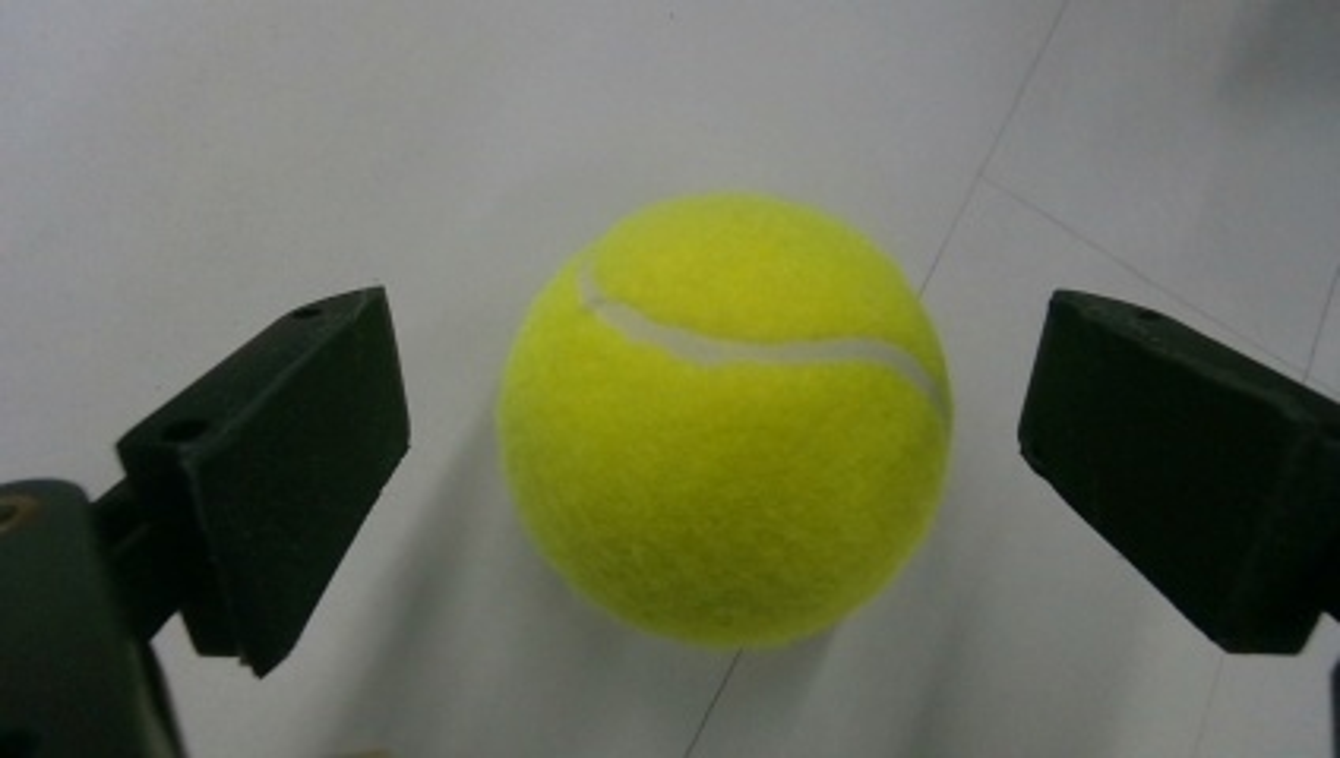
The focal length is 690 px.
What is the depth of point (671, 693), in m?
0.125
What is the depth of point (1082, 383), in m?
0.081
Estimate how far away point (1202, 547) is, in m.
0.067
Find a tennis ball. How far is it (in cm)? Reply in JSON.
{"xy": [722, 399], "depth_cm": 7.3}
